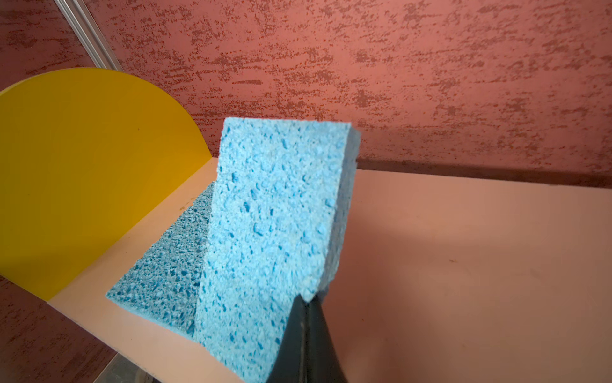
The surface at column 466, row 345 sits 4.2 inches from the camera.
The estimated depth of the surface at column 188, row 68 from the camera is 16.2 inches.
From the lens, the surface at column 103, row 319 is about 6.0 inches away.
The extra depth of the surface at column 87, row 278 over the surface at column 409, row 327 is 2.5 inches.
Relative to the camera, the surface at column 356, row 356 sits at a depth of 4.4 inches.
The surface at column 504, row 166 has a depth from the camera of 11.6 inches.
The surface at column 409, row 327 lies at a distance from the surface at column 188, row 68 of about 19.4 inches.
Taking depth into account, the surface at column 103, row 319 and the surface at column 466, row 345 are 8.9 inches apart.
